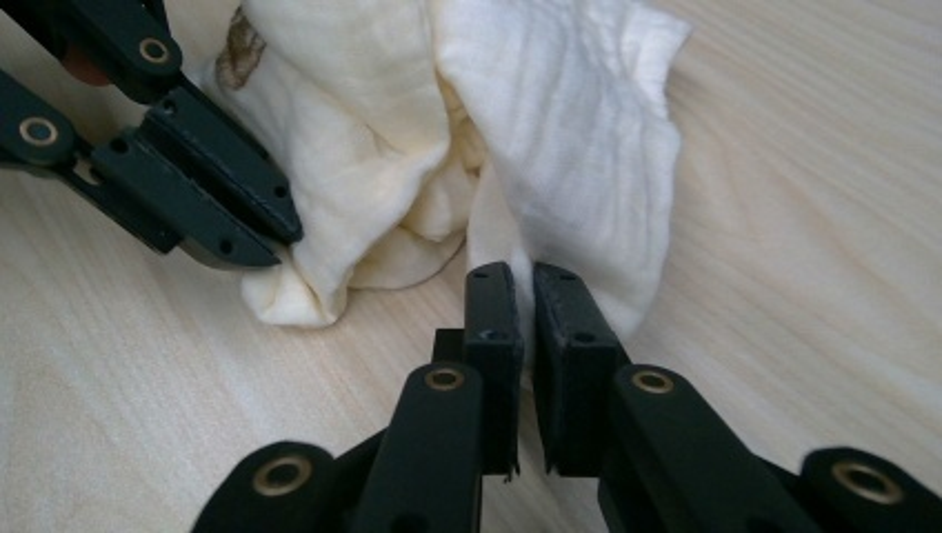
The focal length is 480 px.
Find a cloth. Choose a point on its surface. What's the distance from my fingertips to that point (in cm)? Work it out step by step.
Where the fingertips would meet: at (508, 294), depth ~ 11.2 cm
Cloth: at (452, 116), depth ~ 9.2 cm
Forward = object depth - fingertip depth = 9.2 - 11.2 = -2.0 cm
Right of the fingertips ~ -1.2 cm
Down from the fingertips ~ -3.5 cm
Total distance = sqrt(forward**2 + right**2 + down**2) = sqrt((-2.0)**2 + (-1.2)**2 + (-3.5)**2) = 4.2 cm
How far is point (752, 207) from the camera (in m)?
0.13
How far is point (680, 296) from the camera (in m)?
0.12
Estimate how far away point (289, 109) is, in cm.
10.7
